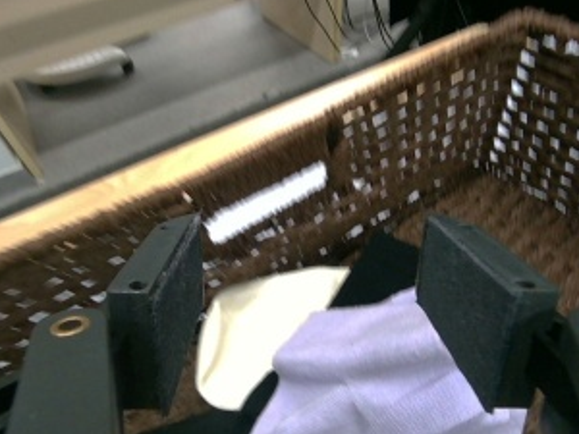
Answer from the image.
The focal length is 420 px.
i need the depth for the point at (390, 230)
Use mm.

297 millimeters

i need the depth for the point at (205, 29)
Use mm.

1928 millimeters

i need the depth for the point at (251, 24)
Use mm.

1930 millimeters

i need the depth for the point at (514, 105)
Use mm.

285 millimeters

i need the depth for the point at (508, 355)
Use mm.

73 millimeters

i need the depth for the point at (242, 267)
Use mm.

236 millimeters

